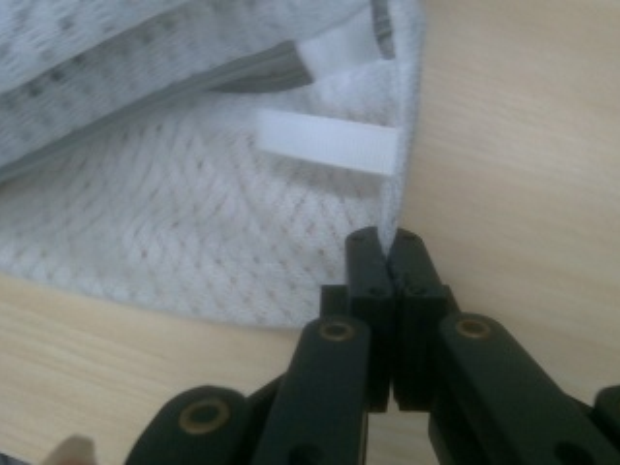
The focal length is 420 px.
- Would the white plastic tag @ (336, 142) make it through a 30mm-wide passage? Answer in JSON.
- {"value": true}
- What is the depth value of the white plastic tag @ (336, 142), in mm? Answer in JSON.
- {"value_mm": 131}
